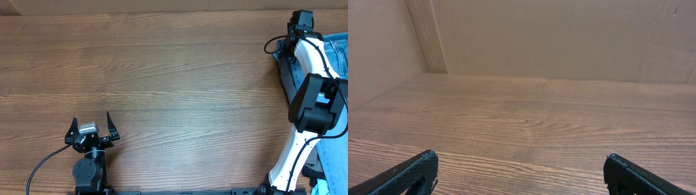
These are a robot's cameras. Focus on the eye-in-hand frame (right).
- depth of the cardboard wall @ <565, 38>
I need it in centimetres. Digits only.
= 54.8
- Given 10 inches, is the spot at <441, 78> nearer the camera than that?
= No
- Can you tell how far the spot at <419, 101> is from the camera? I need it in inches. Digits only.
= 19.9
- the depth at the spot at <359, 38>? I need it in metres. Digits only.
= 0.479
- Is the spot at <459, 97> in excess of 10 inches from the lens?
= Yes
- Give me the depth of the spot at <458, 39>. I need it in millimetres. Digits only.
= 610
